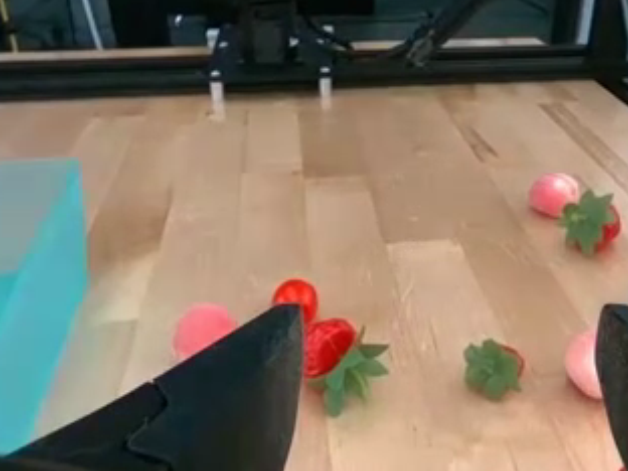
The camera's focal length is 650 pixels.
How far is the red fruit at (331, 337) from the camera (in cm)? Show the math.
Actual size ≈ 2.2 cm
Opposite edges: (331, 319), (331, 369)
Size in pixels = 369 - 319 = 50 px
Depth = focal length * actual size / size in pixels = 650 * 2.2 / 50 = 28.6 cm
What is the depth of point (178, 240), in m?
0.415
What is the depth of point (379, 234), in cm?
42.5
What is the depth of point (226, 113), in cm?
60.8
